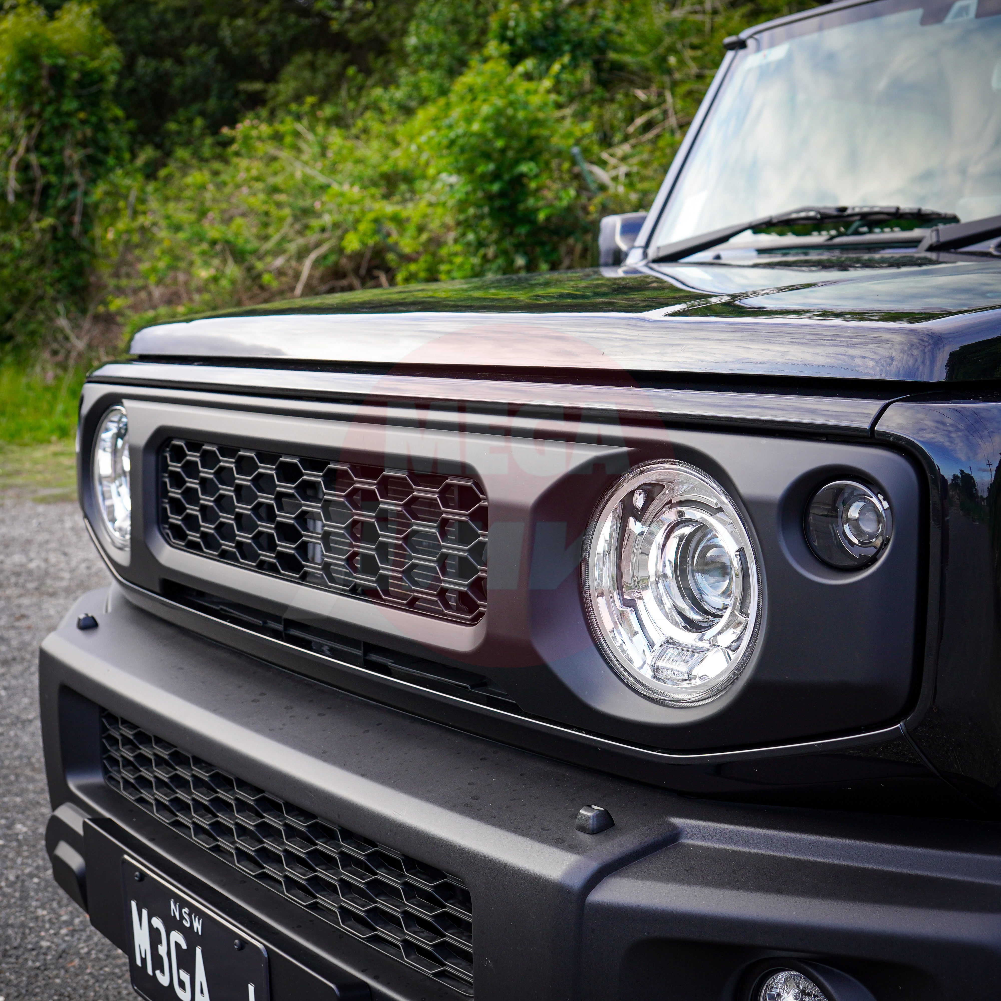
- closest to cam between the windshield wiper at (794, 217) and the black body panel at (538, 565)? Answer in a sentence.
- The black body panel sits closer.
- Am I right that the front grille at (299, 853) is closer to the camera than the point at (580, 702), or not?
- no
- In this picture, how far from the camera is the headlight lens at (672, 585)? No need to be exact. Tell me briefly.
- Somewhere near 1.3m.
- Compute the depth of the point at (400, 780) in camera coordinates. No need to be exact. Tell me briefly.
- About 1.4m from the camera.
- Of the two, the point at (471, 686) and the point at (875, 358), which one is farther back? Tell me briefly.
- Probably the point at (471, 686).
